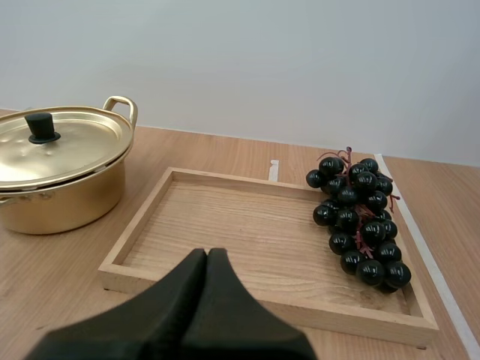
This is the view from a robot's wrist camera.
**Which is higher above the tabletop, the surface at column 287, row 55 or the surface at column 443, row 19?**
surface at column 443, row 19

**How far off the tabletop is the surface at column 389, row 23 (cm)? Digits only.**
18.5

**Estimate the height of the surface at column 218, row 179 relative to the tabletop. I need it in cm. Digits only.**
2.1

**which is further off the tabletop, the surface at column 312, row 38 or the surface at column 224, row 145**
surface at column 312, row 38

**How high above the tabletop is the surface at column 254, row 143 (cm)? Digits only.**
0.0

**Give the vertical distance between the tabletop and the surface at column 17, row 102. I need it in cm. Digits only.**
1.7

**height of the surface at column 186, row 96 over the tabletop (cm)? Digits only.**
6.1

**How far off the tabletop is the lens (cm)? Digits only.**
22.0

